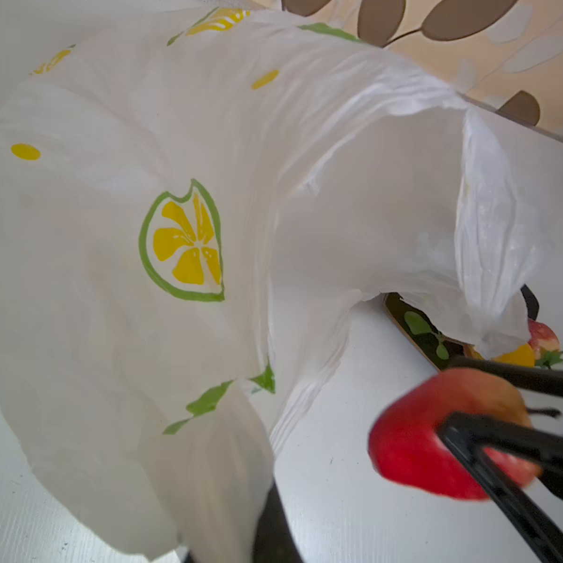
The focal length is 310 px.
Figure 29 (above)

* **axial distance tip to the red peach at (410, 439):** 4.0cm
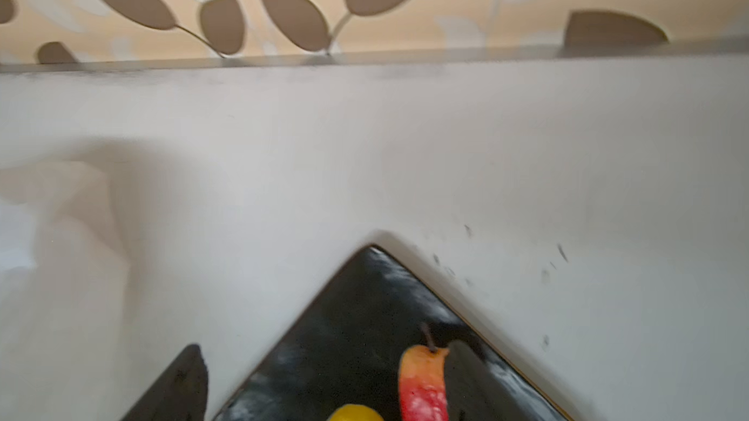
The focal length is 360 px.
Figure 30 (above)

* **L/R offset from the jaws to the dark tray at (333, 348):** right: 1.0cm
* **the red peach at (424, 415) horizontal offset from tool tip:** right: 6.3cm
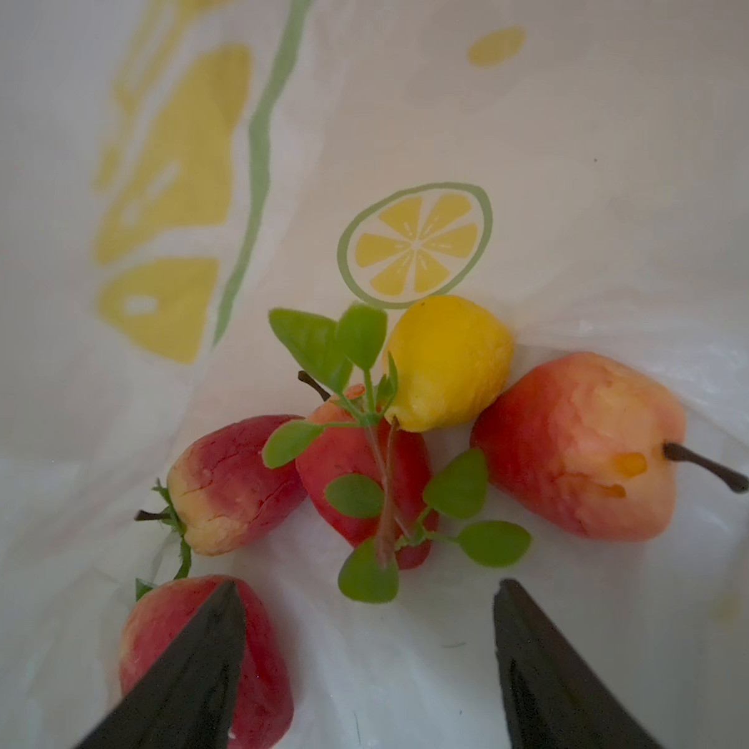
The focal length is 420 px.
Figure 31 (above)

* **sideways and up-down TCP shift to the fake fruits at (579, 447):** right: 6.7cm; up: 0.8cm
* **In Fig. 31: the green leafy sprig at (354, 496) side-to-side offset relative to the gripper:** left: 0.3cm
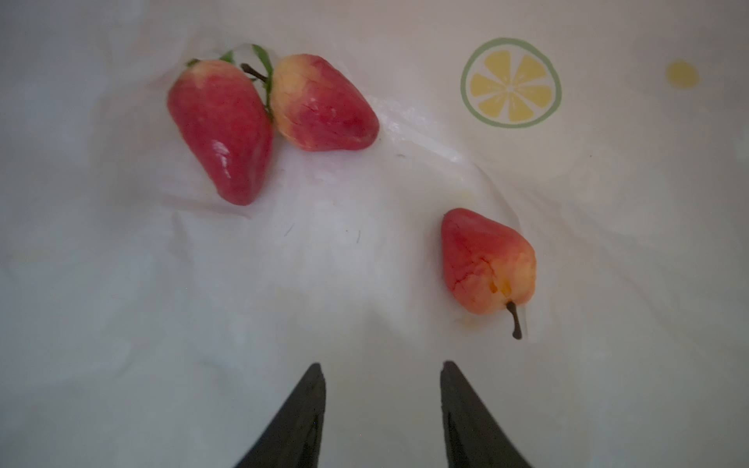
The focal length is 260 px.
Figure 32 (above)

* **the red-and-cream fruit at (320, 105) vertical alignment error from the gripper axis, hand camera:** up: 7.8cm
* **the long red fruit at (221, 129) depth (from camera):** 13.5cm
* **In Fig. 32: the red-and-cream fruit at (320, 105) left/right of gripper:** left
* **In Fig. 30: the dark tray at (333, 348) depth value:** 28.4cm
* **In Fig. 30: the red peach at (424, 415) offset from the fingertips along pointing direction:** 6.8cm
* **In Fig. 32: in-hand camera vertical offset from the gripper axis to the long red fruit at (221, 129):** up: 6.9cm
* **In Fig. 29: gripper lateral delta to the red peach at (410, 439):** right: 7.9cm
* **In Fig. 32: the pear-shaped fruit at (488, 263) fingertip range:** 9.5cm
